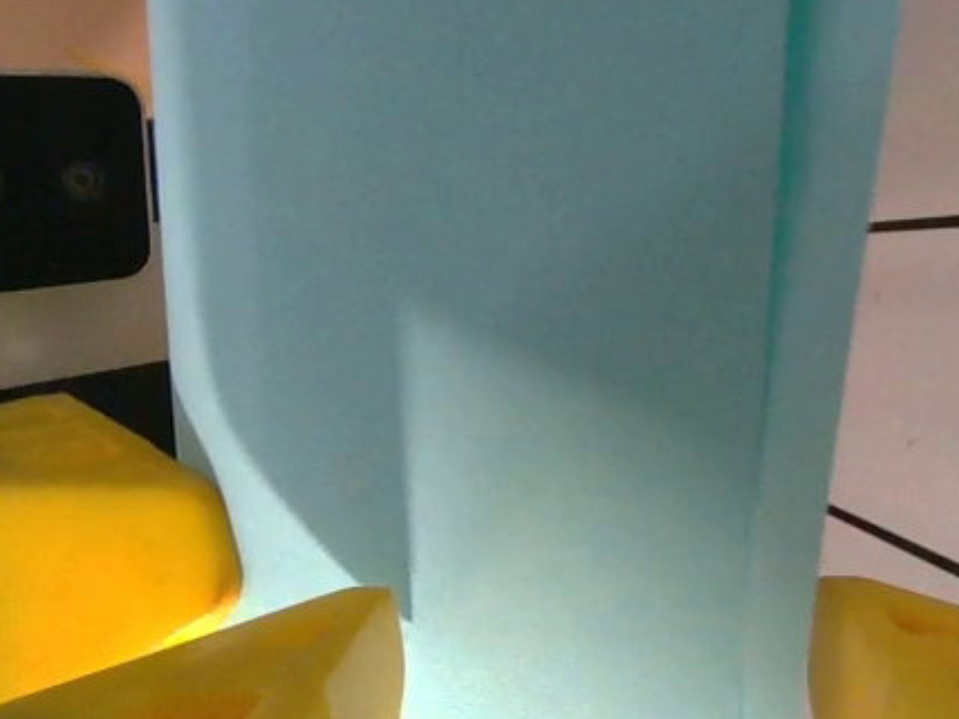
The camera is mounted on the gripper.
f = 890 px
For alignment with the paper seen at 514,202, how should the TCP move sideways and vertically in the tool frame?
0.008 metres left, 0.043 metres up

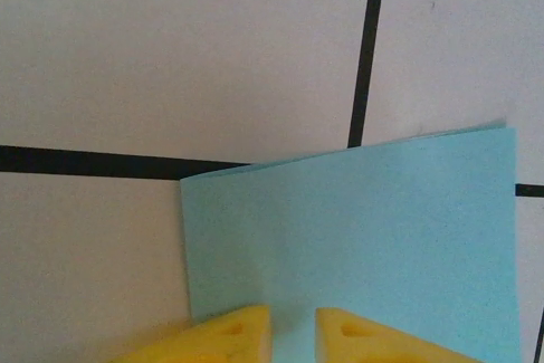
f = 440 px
For alignment with the paper seen at 377,221, how should the TCP move sideways and vertically in the tool frame?
0.021 metres right, 0.013 metres up

